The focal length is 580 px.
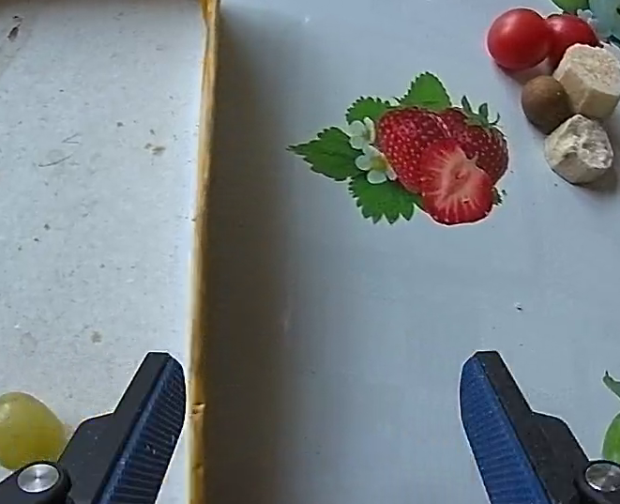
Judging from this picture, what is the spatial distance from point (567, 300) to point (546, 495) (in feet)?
0.53

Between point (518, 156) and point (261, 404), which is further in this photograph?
point (518, 156)

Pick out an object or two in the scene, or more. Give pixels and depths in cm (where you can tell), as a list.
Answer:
- brown round fruit (544, 101): 23.9 cm
- yellow-rimmed white tray (196, 160)

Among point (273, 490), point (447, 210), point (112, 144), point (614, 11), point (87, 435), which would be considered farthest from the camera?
point (614, 11)

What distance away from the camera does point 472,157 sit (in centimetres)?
23.8

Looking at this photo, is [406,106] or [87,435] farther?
[406,106]

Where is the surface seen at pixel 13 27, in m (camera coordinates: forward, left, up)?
(0.215, 0.130, 0.096)

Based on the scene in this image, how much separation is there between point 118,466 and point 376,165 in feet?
0.56

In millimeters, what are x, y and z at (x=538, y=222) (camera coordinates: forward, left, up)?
(232, -97, 11)

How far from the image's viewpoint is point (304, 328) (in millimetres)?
197

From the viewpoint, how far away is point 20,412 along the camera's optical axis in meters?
0.15

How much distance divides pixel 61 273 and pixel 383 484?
0.13 metres

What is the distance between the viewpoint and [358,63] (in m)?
0.24

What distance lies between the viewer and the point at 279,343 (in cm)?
19.3

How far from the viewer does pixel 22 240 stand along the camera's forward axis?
0.610ft

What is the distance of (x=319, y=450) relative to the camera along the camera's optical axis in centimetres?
18.1

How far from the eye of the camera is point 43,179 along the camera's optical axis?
196mm

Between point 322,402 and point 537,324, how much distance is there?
9.0 centimetres
